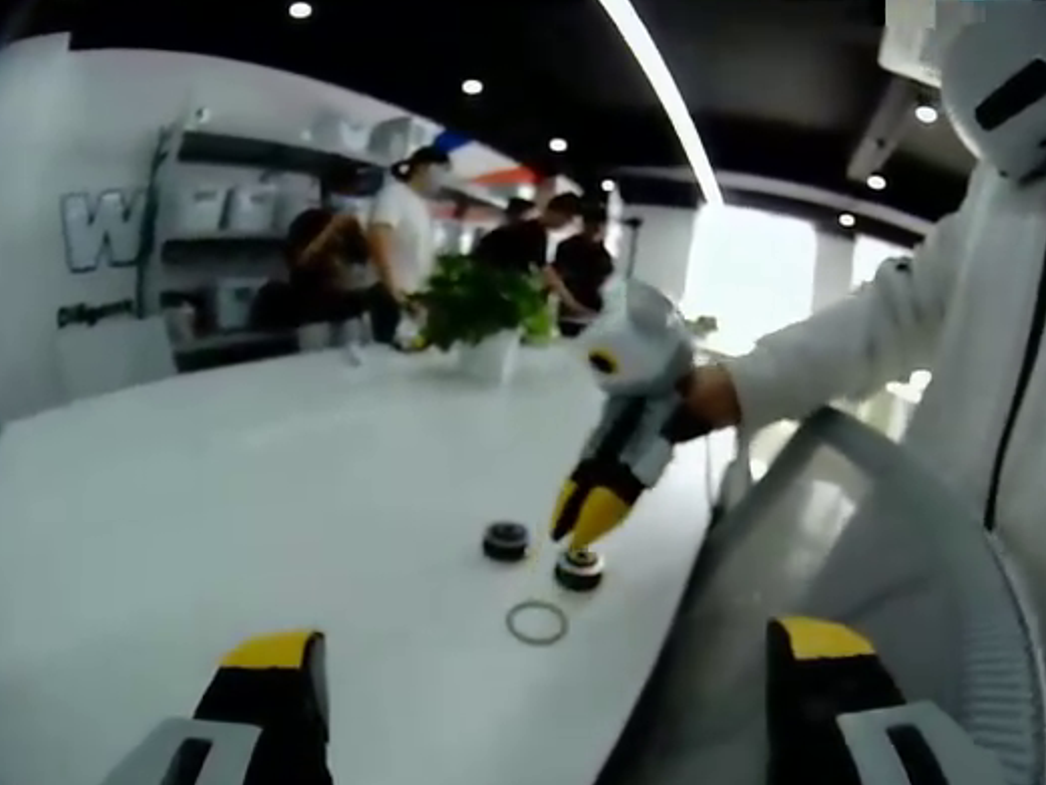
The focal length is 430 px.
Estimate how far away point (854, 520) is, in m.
0.224
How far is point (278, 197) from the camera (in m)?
1.686
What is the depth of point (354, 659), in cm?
23.2
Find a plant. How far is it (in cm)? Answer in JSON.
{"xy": [472, 302], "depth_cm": 93.0}
